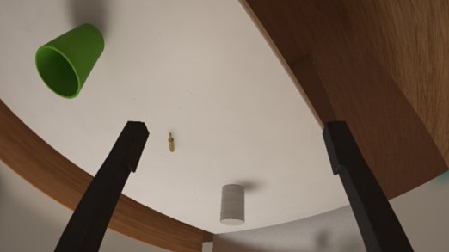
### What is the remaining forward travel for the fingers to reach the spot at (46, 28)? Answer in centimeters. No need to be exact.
It's 15 cm.

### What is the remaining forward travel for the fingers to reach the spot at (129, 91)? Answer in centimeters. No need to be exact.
It's 15 cm.

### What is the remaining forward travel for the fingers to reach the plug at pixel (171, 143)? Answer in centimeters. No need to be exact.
It's 15 cm.

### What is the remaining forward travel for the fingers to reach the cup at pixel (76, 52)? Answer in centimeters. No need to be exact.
It's 9 cm.

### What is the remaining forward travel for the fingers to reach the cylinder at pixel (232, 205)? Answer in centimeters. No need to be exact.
It's 11 cm.

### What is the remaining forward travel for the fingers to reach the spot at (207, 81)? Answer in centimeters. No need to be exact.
It's 15 cm.

